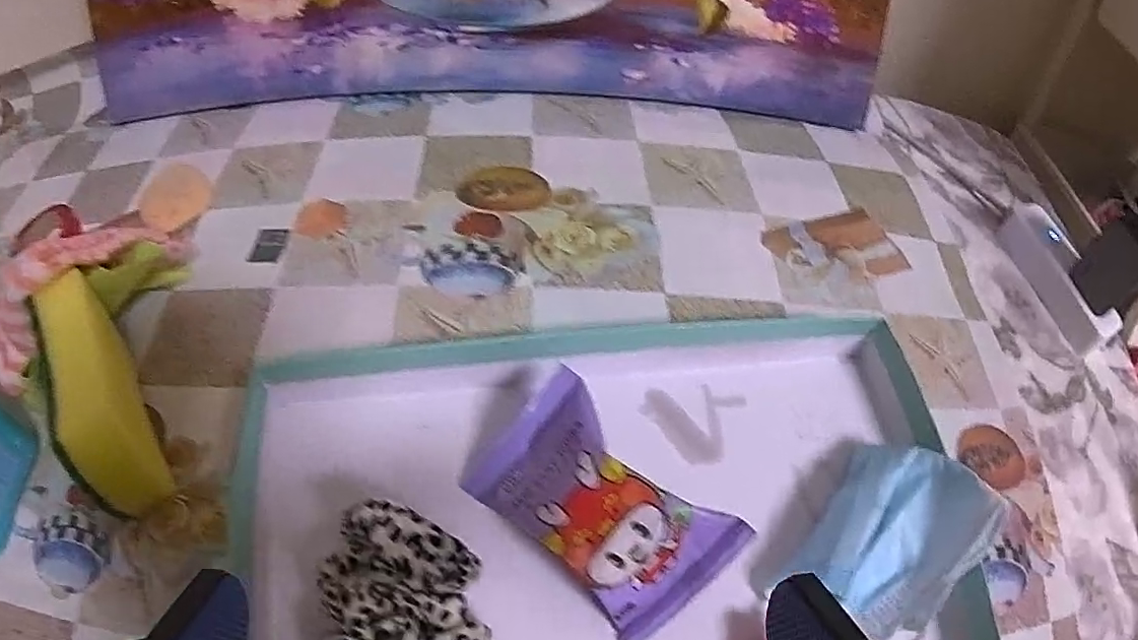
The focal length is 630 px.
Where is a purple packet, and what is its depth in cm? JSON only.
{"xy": [640, 548], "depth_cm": 20.4}
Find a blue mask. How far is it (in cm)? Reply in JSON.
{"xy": [910, 516], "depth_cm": 20.8}
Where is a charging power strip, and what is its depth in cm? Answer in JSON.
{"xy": [1028, 232], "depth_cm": 31.1}
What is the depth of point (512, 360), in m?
0.262
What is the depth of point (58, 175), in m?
0.376
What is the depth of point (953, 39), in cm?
38.4
